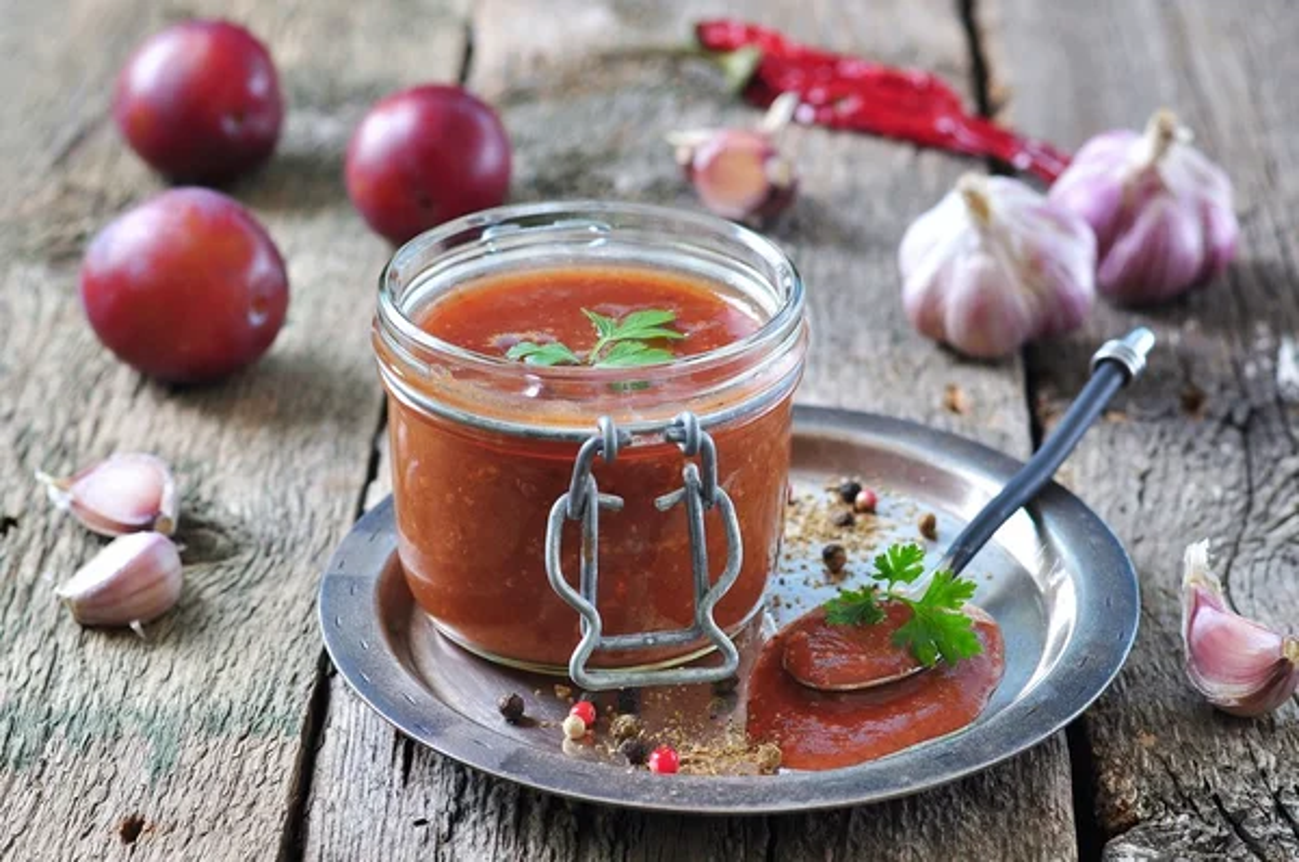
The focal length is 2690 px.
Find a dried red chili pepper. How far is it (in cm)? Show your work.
Pixel: (873, 98)
Opposite edges: (696, 33), (1064, 167)
Span in the image = √((1064 - 696)² + (167 - 33)²) = 392 px
True span ≈ 12.6 cm
Distance from the camera = focal length × true span / span in the image = 2690 × 12.6 / 392 = 86.5 cm
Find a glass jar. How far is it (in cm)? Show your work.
Pixel: (622, 436)
Opposite edges: (587, 683), (596, 206)
Span in the image = √((596 - 587)² + (683 - 206)²) = 477 px
True span ≈ 9.4 cm
Distance from the camera = focal length × true span / span in the image = 2690 × 9.4 / 477 = 53.0 cm
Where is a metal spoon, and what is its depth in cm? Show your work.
Pixel: (1033, 471)
Opposite edges: (847, 687), (1150, 332)
Span in the image = √((1150 - 847)² + (687 - 332)²) = 467 px
True span ≈ 10.6 cm
Distance from the camera = focal length × true span / span in the image = 2690 × 10.6 / 467 = 61.1 cm
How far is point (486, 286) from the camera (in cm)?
56.6
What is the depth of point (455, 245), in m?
0.57
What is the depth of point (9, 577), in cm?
59.9
